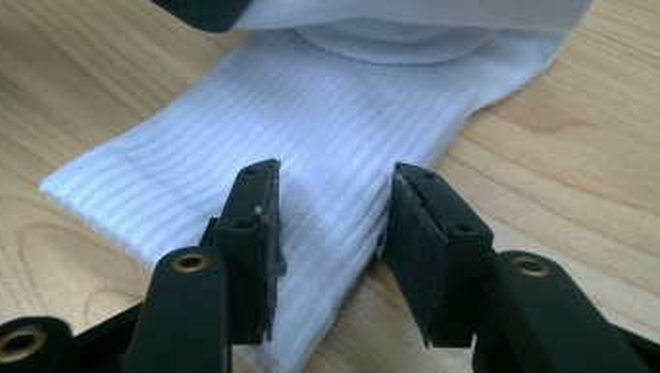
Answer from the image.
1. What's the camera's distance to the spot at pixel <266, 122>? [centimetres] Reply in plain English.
The distance between the lens and the spot at pixel <266, 122> is 11.1 centimetres.
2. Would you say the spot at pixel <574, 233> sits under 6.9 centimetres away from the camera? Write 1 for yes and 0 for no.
0
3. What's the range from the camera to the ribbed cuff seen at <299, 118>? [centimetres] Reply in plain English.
The camera sees the ribbed cuff seen at <299, 118> at a depth of 11.0 centimetres.
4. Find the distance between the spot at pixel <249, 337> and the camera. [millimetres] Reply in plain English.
The z-distance from the camera to the spot at pixel <249, 337> is 69 millimetres.
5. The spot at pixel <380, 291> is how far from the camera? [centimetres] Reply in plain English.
From the lens, the spot at pixel <380, 291> is about 10.3 centimetres away.
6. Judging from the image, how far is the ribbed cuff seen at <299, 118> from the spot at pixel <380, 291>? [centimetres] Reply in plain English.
distance from the ribbed cuff seen at <299, 118> to the spot at pixel <380, 291> is roughly 4.8 centimetres
